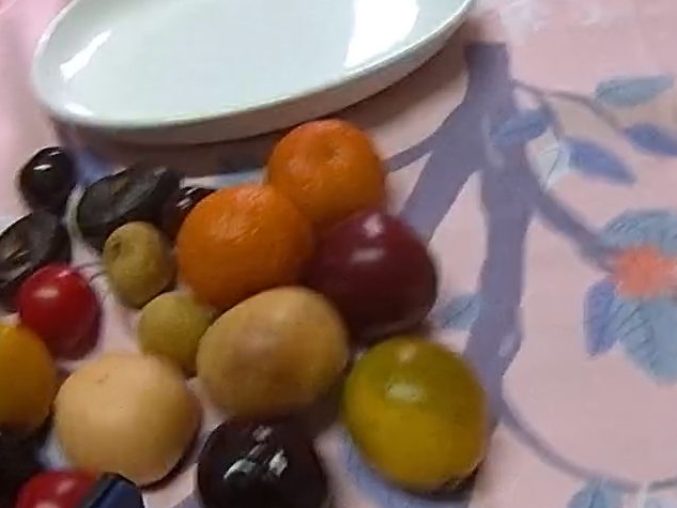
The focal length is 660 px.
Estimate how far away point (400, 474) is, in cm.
16.8
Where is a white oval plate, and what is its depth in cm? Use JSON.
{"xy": [257, 27], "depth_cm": 35.4}
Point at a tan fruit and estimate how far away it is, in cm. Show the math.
Position in the image: (275, 350)
Opposite edges: (204, 389), (341, 321)
Apparent size = √((341 - 204)² + (389 - 321)²) = 153 px
Physical size ≈ 4.4 cm
Depth = focal length · physical size / apparent size = 660 · 4.4 / 153 = 19.0 cm
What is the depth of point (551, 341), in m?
0.210
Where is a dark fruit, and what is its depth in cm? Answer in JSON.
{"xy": [257, 471], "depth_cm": 16.3}
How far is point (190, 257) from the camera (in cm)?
20.6
